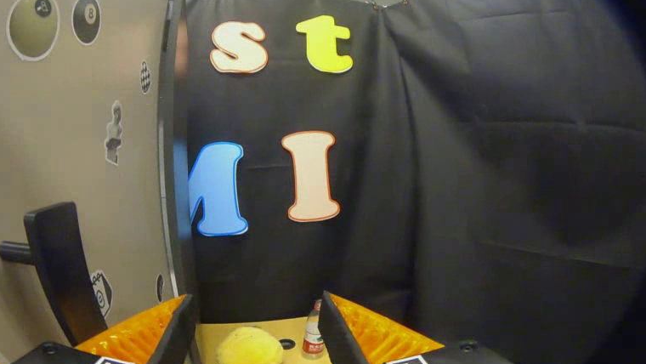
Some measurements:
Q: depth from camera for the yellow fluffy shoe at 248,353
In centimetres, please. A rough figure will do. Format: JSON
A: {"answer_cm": 49}
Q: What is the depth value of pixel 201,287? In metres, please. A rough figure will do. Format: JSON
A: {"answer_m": 0.76}
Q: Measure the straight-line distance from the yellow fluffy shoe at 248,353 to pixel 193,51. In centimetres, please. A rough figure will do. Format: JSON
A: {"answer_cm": 99}
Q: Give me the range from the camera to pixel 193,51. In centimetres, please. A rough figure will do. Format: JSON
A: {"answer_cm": 74}
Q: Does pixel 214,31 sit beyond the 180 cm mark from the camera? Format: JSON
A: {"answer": false}
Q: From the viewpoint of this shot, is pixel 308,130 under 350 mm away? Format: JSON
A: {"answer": false}
